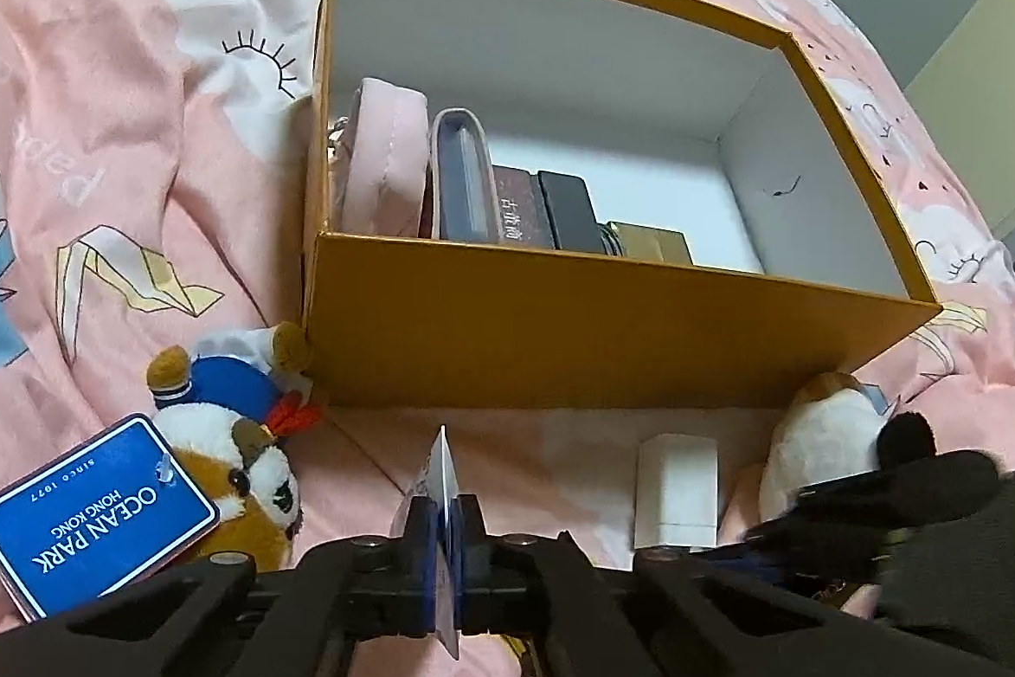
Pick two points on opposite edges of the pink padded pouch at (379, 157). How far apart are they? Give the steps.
True size ~ 2.4 cm
Opposite edges: (351, 154), (428, 164)
Size in pixels = sqrt((428 - 351)**2 + (164 - 154)**2) = 78 px
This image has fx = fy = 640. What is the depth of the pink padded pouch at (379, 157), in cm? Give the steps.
Distance = focal length * true size / size in pixels = 640 * 2.4 / 78 = 19.7 cm
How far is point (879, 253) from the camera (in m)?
0.28
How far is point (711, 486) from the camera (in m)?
0.28
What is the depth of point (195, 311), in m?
0.26
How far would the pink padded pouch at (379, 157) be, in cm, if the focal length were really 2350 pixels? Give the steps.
Distance = focal length * true size / size in pixels = 2350 * 2.4 / 78 = 72.3 cm
